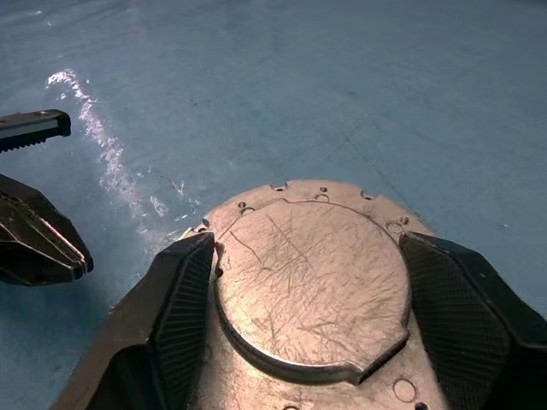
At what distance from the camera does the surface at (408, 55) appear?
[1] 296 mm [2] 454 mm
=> [1]
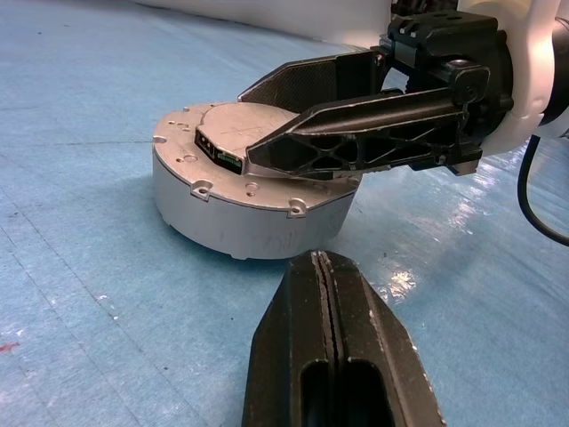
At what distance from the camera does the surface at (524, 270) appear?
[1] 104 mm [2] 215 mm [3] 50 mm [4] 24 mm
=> [2]
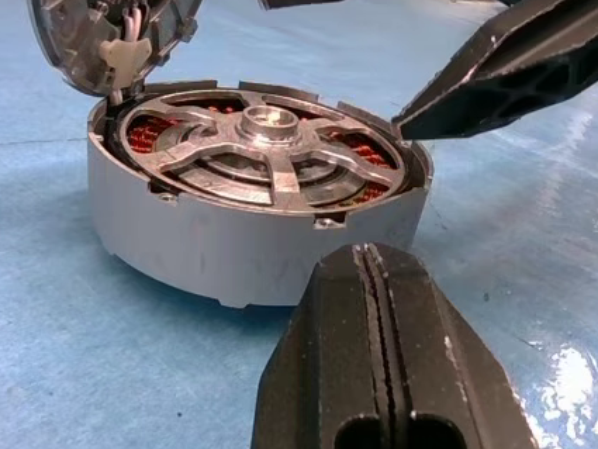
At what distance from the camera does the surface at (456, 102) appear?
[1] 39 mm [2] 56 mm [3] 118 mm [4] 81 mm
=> [3]
